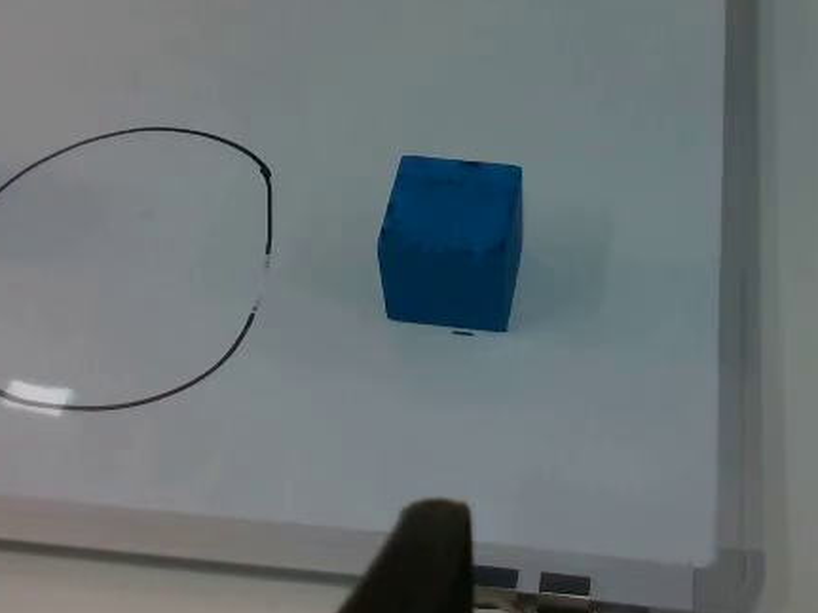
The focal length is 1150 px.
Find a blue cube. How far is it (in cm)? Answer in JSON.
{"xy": [450, 241], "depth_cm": 44.2}
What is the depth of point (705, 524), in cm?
42.2
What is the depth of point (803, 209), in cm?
52.8
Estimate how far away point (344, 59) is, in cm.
59.5
